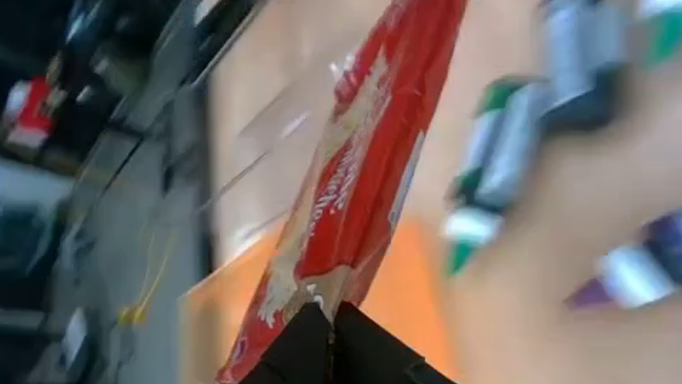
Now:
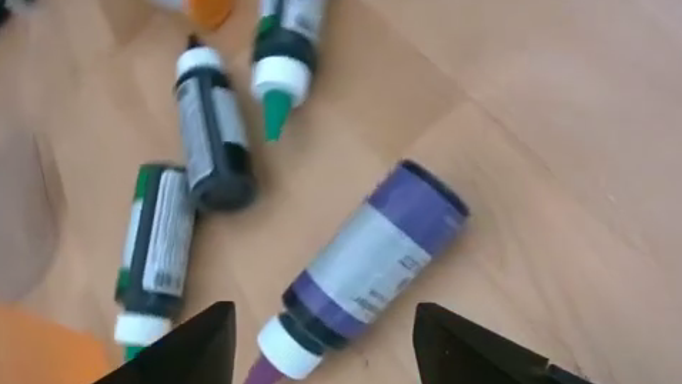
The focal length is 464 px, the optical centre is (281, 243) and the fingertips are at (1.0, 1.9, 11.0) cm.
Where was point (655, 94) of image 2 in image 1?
out of view
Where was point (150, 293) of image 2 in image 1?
[488, 196]
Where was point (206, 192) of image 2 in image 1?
[561, 116]
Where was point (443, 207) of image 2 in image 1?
out of view
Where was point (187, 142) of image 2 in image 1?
[553, 61]
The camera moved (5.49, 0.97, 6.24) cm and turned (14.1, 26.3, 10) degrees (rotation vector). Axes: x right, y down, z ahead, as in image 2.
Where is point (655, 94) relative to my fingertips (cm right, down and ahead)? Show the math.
In image 1: out of view, so can't triangulate
Depth by eye ≈ 16.9 cm
Right of the camera ≈ 13.9 cm
Down from the camera ≈ -5.5 cm
Offset = (right, down, depth) - fingertips = (13.9, -5.5, 16.9) - (1.0, 1.9, 11.0) = (12.9, -7.4, 5.9) cm
Is that point where the fingertips would close? no
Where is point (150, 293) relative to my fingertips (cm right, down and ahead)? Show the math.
In image 1: (488, 196)
Lens distortion: small
Without the rotation = (488, 196) rotated by (-14.1, -26.3, -10) degrees = (262, 297)
Shift in x = 262 - 150 = 112 px
Pixels from centre = 262 - 281 = -19 px
Depth = (focal length × move right - pixels from centre × move ahead) / shift = (464 × 5.49 - (-19) × 6.24) / 112 = (2547.36 - (-118.56)) / 112 = 2665.92 / 112 = 23.8 cm
Right of the camera = (x - centre x) × depth / focal length = (150 - 281) × 23.8 / 464 = -6.7 cm
Down from the camera = (y - centre y) × depth / focal length = (293 - 243) × 23.8 / 464 = 2.6 cm
Offset = (right, down, depth) - fingertips = (-6.7, 2.6, 23.8) - (1.0, 1.9, 11.0) = (-7.7, 0.7, 12.8) cm
Is that point where the fingertips would close? no
